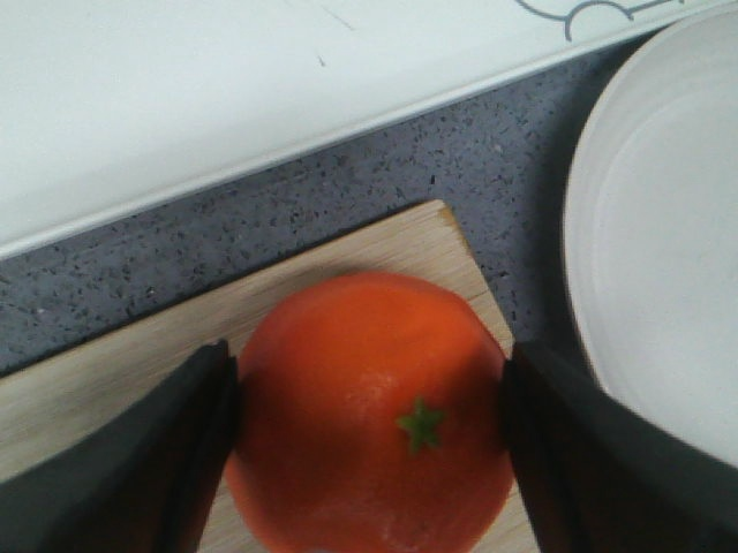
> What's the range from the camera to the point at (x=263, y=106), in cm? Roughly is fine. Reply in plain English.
19 centimeters from the camera.
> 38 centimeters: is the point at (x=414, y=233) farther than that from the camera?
no
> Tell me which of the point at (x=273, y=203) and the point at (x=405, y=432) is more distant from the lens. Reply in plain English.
The point at (x=273, y=203), by depth.
